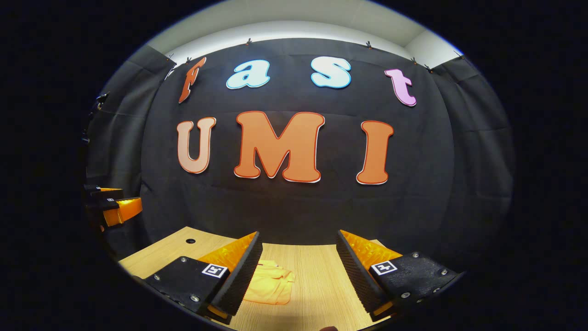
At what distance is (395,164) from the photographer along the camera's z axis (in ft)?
1.835

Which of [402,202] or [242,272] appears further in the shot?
[402,202]

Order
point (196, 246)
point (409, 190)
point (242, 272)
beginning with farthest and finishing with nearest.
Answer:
point (409, 190) > point (196, 246) > point (242, 272)

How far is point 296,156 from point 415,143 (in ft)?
1.980

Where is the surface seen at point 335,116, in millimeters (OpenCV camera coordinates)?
(170, -248, 559)

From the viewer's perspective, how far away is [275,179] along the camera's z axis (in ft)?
1.951

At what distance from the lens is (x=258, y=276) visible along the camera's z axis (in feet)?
1.188

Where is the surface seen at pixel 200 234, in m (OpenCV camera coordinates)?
(-0.526, 0.410, 0.622)

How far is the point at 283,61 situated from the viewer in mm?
549

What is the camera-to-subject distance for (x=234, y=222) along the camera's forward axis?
2.087ft

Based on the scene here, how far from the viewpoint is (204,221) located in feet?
2.101

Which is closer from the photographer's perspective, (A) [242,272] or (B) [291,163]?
(A) [242,272]

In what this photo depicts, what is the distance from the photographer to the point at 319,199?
59.5cm

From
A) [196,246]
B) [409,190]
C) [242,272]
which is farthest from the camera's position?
[409,190]

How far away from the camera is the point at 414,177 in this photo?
0.557 meters

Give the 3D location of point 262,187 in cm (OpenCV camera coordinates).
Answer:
(-13.3, 8.7, 60.2)

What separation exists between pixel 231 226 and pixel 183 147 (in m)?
0.528

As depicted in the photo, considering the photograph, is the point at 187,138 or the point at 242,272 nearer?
the point at 242,272

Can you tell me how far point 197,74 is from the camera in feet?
1.859

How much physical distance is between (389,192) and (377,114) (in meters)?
0.410

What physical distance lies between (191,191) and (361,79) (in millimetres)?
1069

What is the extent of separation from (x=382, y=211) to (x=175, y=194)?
3.640 feet

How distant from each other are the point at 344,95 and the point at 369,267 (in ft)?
2.225
